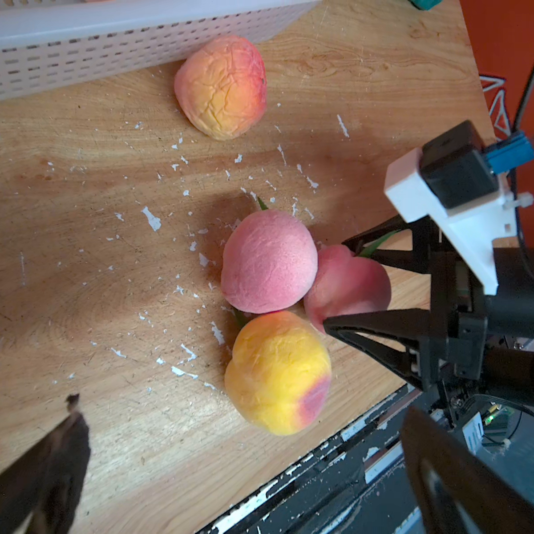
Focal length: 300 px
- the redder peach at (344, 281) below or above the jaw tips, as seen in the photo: above
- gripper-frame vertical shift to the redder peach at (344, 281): 0.036 metres down
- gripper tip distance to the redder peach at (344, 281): 0.174 metres
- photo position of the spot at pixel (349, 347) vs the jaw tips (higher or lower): higher
